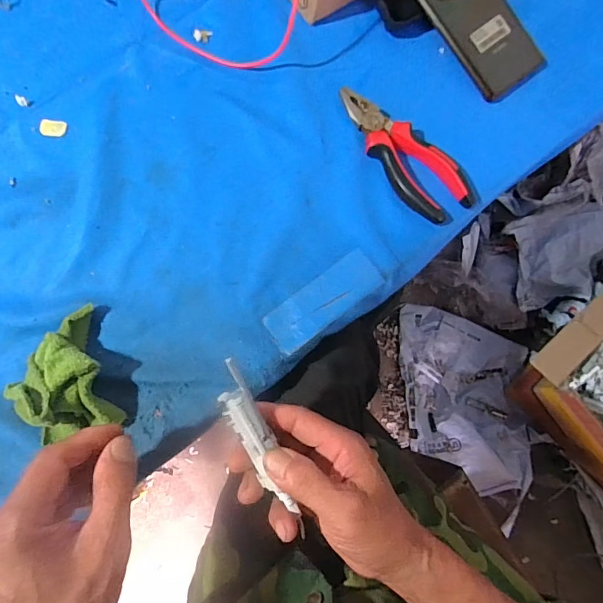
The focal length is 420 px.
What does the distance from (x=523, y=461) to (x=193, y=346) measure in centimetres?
80.5

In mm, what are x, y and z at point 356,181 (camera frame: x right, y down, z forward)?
(51, -112, 403)

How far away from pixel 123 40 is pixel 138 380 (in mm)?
350

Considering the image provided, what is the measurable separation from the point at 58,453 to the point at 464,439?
85.2 centimetres

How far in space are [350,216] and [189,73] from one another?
0.221 meters

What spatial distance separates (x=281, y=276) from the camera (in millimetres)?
383

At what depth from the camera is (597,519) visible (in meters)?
0.914

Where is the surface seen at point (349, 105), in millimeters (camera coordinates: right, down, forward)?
(45, -187, 413)

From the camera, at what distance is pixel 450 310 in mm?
1042

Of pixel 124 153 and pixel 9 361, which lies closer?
pixel 9 361

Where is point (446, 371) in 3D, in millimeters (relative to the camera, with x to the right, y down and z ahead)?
(337, 166, 991)

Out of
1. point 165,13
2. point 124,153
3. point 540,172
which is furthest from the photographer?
point 540,172

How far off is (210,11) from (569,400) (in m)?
0.812

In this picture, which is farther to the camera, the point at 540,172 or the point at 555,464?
the point at 555,464

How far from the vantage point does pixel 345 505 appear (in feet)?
0.850

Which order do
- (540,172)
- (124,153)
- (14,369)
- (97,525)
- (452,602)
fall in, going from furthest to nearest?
(540,172) > (124,153) > (14,369) > (452,602) > (97,525)

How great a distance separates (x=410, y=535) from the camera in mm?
273

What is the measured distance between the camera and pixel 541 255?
916 mm

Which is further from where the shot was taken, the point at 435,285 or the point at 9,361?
the point at 435,285

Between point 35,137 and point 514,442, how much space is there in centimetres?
97.0

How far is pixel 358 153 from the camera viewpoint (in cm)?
40.8

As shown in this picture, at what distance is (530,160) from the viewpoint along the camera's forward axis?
0.429m

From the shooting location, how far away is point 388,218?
39.8 cm
